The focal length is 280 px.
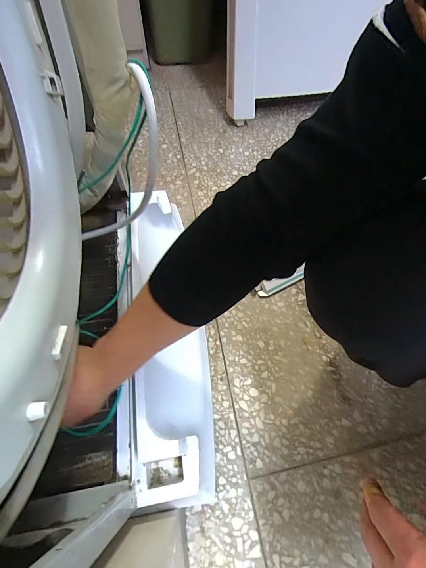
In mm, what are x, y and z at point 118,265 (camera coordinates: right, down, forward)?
(-162, -33, 478)

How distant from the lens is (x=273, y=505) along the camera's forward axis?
0.391m

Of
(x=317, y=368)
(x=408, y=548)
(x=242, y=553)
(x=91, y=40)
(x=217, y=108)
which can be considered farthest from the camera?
(x=217, y=108)

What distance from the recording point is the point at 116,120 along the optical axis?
1.059 feet

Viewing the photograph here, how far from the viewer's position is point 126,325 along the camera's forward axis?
30.7cm

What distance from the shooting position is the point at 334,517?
388 millimetres

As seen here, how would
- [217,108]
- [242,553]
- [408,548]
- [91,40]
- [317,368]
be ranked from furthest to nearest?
[217,108] > [317,368] > [242,553] > [91,40] > [408,548]

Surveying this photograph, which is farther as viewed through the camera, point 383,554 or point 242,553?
point 242,553

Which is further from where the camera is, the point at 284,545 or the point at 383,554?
the point at 284,545

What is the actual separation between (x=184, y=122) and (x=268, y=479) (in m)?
0.846

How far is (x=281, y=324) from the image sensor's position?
51.0 centimetres

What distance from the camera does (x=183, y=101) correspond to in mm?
830

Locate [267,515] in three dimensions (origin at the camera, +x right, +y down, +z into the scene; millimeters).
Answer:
(73, 310, 387)

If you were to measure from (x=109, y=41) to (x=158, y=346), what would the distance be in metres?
0.306

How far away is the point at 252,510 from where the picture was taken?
0.389m

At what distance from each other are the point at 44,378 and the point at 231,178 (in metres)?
0.617

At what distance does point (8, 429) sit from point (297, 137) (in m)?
0.265

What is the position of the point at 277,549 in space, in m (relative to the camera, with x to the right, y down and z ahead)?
(0.083, 0.341, 0.371)

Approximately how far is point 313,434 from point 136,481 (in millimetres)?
261

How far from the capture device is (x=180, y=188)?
26.02 inches

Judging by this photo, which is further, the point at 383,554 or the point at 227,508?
the point at 227,508

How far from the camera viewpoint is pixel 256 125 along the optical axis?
78.3 cm

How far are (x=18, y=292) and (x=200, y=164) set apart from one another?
23.98 inches
